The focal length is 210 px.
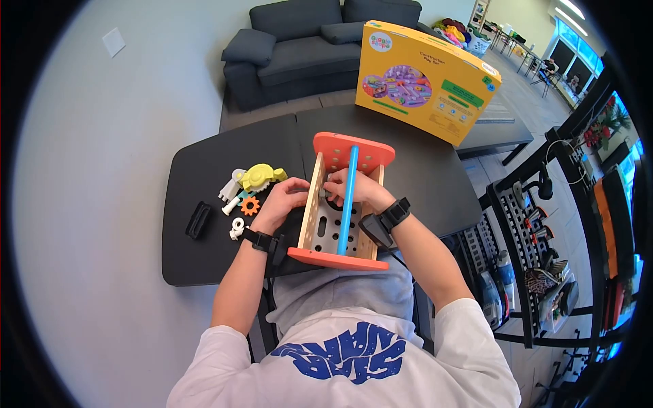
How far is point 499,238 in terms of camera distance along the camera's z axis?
1048 mm

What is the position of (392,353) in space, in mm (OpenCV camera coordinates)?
(90, 214, 242)

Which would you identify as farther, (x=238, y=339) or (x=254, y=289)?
(x=254, y=289)

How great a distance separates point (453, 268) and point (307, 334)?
304mm

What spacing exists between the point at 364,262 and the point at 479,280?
1.139 m

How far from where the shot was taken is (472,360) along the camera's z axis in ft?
0.553

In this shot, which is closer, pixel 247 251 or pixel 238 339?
pixel 238 339

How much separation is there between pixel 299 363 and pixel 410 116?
71.3 cm

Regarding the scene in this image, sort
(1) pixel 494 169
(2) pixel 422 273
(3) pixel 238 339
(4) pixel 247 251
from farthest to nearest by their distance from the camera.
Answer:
(1) pixel 494 169 > (4) pixel 247 251 > (2) pixel 422 273 > (3) pixel 238 339

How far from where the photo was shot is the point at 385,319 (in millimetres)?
410

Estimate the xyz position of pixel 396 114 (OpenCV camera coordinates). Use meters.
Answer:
(0.220, -0.312, 0.631)

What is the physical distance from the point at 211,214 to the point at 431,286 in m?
0.548

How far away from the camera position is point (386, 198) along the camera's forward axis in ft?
1.213

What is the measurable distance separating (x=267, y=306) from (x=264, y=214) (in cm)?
36.0

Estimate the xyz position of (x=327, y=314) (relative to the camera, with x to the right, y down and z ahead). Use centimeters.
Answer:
(-0.8, 22.4, 39.6)

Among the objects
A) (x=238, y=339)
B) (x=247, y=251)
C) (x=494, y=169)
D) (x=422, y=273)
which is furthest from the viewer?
(x=494, y=169)

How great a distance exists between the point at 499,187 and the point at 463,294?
75.3 centimetres

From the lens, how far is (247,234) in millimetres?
391

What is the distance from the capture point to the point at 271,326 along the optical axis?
572 millimetres

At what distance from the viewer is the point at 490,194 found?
2.496 ft

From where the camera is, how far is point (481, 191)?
127.8 centimetres

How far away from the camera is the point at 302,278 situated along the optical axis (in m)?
0.516

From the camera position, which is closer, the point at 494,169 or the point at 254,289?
the point at 254,289
